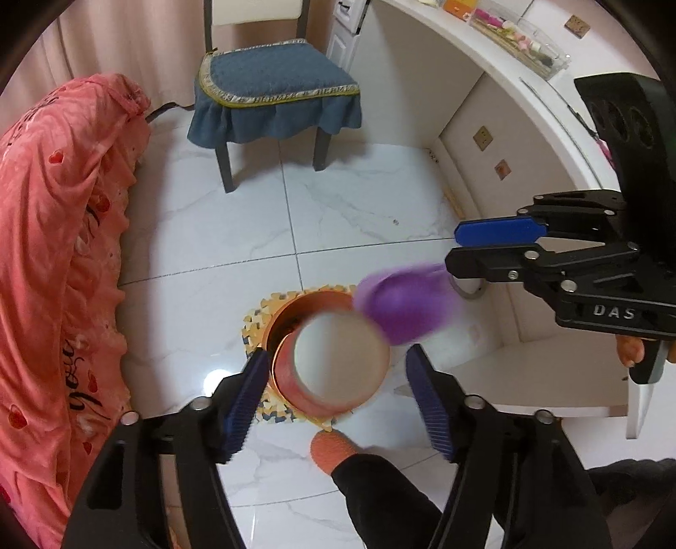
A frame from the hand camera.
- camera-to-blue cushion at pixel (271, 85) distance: 19.6 inches
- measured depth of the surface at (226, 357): 27.4 inches
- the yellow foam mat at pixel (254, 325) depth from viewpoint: 28.5 inches
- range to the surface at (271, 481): 24.1 inches
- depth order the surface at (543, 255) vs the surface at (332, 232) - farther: The surface at (332, 232)
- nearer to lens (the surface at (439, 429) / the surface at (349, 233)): The surface at (439, 429)
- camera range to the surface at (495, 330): 35.4 inches
